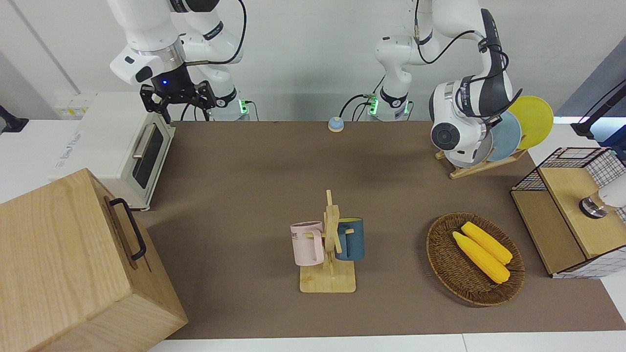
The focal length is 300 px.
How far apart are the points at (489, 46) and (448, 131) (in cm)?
21.4
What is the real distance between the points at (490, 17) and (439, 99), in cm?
21.4
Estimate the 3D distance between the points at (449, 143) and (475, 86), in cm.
14.2
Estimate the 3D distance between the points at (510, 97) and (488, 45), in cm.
13.4
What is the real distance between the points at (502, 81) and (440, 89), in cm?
13.7
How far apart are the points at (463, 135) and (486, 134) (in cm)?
19.2
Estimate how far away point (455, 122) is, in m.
0.73
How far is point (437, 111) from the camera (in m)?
0.76
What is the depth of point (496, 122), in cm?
89.5
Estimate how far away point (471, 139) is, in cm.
75.5
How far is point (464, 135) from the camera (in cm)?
72.8
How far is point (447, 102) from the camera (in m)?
0.74
